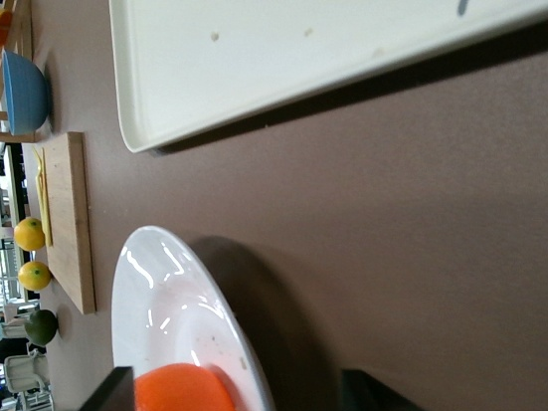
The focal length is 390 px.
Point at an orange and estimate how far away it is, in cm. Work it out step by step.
Pixel: (29, 236)
Edge pixels: (29, 217), (29, 251)
Apparent size = 251 - 217 = 34 px
Real size: about 7.2 cm
Depth = focal length * real size / apparent size = 390 * 7.2 / 34 = 82.6 cm
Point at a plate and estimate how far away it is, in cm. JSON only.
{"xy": [173, 317], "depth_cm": 25.5}
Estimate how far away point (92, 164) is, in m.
0.436
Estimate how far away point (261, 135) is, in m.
0.174
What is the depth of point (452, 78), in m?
0.103
